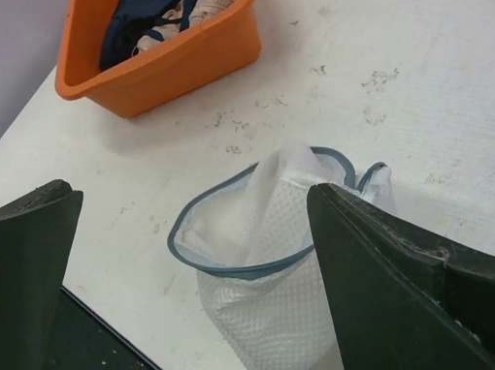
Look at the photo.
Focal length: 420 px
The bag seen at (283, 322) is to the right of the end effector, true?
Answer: Yes.
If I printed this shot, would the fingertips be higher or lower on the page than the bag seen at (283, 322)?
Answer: Higher.
